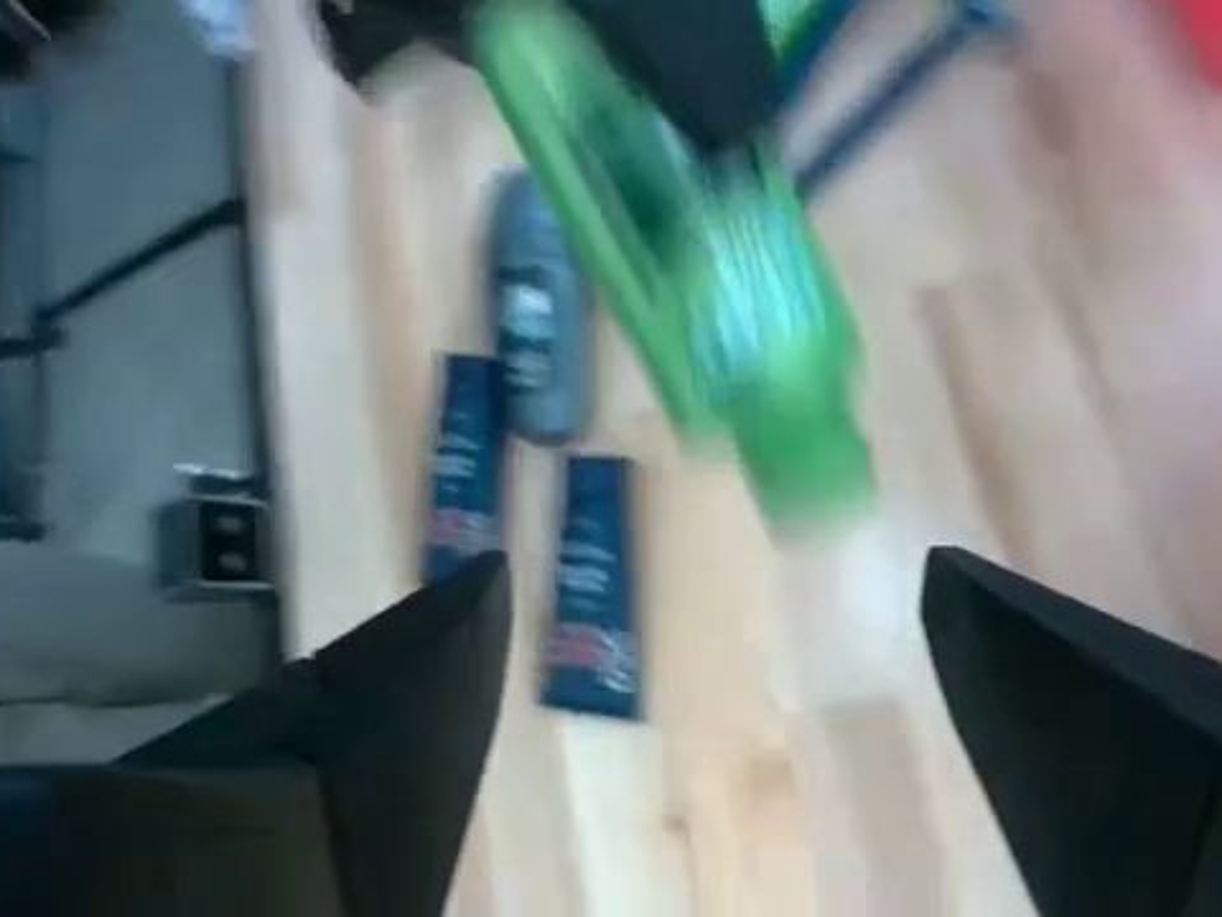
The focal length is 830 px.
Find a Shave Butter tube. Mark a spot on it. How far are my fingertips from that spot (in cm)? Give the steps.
Where the fingertips would meet: at (738, 596), depth ≈ 10.9 cm
Shave Butter tube: at (591, 658), depth ≈ 32.1 cm
Forward = object depth − fingertip depth = 32.1 − 10.9 = 21.2 cm
Right of the fingertips ≈ -3.6 cm
Down from the fingertips ≈ 6.0 cm
Distance = √(forward² + right² + down²) = √(21.2² + (-3.6)² + 6.0²) = 22.3 cm
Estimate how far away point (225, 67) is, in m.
0.510
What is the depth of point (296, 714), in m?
0.064
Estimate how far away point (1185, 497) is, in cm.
25.6
